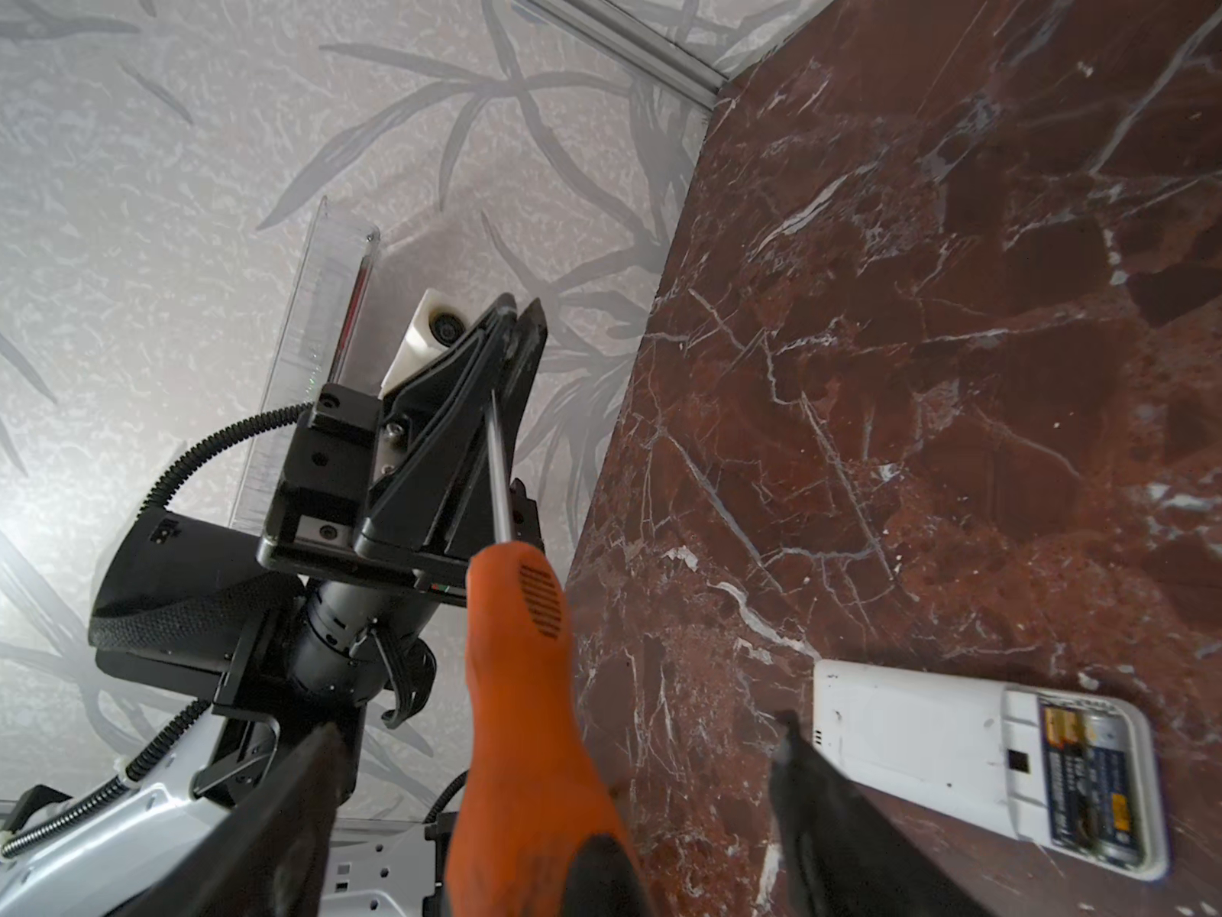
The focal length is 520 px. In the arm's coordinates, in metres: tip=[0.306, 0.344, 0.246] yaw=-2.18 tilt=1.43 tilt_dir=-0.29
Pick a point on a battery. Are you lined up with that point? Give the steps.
Battery: at (1118, 845)
Where the gripper would land if lowered vertically: (1207, 849)
Gap right in the image ≈ -0.018 m
Gap up in the image ≈ 0.002 m
Image right, in the arm's axes = (cos(yaw), sin(yaw)) = (cos(-2.18), sin(-2.18)) = (-0.572, -0.820)
Image up, in the arm's axes = (-sin(yaw), cos(yaw)) = (0.820, -0.572)
Move = gap right × image right + gap up × image up = -0.018 × (-0.572, -0.820) + 0.002 × (0.820, -0.572) = (0.012, 0.014) m
Goal = tip + move = (0.306, 0.344) + (0.012, 0.014) = (0.318, 0.358) m
Length of the move = √(0.012² + 0.014²) = 0.018 m
Lined up (within 0.02 m)? 0.018 < 0.02, so yes
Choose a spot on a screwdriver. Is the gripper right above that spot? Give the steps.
Screwdriver: at (538, 845)
Where the gripper would land if lowered vertically: (1207, 849)
Gap right in the image ≈ 0.021 m (as if seen from straight overhead; perspective puts the point's pixel left of the landing spot)
Gap up in the image ≈ -0.017 m
Image right, in the arm's axes = (cos(yaw), sin(yaw)) = (cos(-2.18), sin(-2.18)) = (-0.572, -0.820)
Image up, in the arm's axes = (-sin(yaw), cos(yaw)) = (0.820, -0.572)
Move = gap right × image right + gap up × image up = 0.021 × (-0.572, -0.820) + (-0.017) × (0.820, -0.572) = (-0.026, -0.007) m
Goal = tip + move = (0.306, 0.344) + (-0.026, -0.007) = (0.280, 0.337) m
Length of the move = √((-0.026)² + (-0.007)²) = 0.027 m
Lined up (within 0.02 m)? 0.027 ≥ 0.02, so no
